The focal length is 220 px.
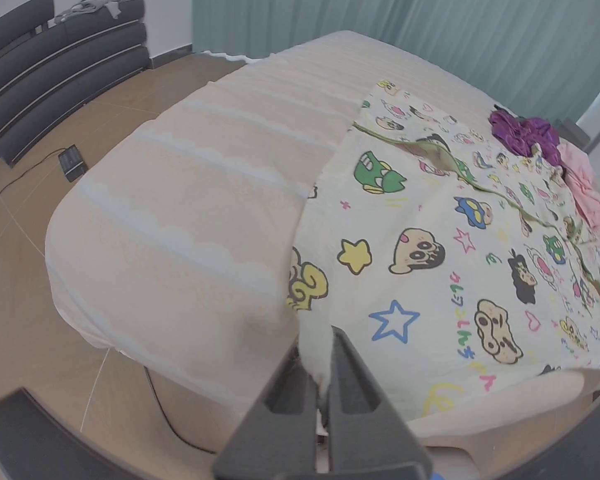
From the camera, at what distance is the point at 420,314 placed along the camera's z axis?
0.367 ft

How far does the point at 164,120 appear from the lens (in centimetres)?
19.0

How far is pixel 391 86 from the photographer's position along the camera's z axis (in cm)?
34.9

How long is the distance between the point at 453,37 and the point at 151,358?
1812 millimetres

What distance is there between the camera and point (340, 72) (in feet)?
1.16

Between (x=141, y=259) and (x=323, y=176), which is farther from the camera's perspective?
(x=323, y=176)

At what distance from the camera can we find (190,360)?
97 mm

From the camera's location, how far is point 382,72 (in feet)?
1.38

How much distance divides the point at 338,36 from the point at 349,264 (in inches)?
40.58

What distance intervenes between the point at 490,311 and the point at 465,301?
0.092 feet

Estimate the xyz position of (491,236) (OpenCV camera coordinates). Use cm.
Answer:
(18.3, 0.1, 16.0)

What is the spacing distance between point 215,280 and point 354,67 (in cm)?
52.4

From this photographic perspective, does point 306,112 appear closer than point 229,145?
No

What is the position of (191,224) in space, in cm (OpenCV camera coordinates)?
(-7.1, -0.9, 13.4)

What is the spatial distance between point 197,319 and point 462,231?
20.5cm

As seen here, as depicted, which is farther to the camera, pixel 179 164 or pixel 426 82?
pixel 426 82

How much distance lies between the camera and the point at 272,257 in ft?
0.43

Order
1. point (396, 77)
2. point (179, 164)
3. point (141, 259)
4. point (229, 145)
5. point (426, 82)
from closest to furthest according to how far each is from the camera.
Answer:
1. point (141, 259)
2. point (179, 164)
3. point (229, 145)
4. point (396, 77)
5. point (426, 82)

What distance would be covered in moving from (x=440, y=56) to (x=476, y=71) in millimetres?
284

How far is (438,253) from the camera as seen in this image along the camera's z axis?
13.9 cm

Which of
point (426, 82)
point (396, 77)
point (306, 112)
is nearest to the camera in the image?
point (306, 112)

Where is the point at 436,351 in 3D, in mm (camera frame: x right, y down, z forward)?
(78, 67, 104)

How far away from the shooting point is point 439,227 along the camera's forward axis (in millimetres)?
153
